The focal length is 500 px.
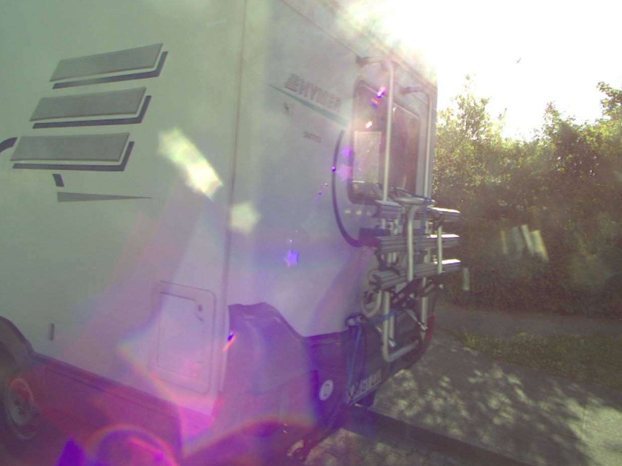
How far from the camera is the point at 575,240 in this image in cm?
968

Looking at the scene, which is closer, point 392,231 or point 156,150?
point 156,150

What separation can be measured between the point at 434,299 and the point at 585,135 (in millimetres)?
9907

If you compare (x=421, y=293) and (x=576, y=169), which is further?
(x=576, y=169)

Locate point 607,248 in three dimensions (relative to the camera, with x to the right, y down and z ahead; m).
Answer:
(5.42, 0.27, 9.25)

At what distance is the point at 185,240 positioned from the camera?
78.7 inches

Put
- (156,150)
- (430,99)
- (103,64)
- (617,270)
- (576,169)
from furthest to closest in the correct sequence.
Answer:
(576,169) > (617,270) > (430,99) > (103,64) > (156,150)

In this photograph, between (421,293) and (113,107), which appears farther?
(421,293)

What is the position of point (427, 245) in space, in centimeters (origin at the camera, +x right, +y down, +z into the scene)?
(62, 6, 267)

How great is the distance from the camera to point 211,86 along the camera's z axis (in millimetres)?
1955

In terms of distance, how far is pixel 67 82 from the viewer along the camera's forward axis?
2.38m

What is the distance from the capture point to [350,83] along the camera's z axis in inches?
93.5

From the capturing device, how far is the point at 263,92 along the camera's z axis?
73.1 inches

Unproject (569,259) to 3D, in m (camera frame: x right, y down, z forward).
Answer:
(4.49, 0.44, 8.81)

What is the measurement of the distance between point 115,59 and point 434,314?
2.45 meters

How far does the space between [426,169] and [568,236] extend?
8.12 metres

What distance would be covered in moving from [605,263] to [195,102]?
9.28 metres

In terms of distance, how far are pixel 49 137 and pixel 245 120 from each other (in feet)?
3.87

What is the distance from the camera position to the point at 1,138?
2.69 m

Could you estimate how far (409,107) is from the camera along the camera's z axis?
10.2ft

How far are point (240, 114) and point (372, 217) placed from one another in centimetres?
113

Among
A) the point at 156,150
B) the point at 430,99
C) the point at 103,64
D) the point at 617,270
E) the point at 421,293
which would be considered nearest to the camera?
the point at 156,150

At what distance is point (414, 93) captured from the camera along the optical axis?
292 cm
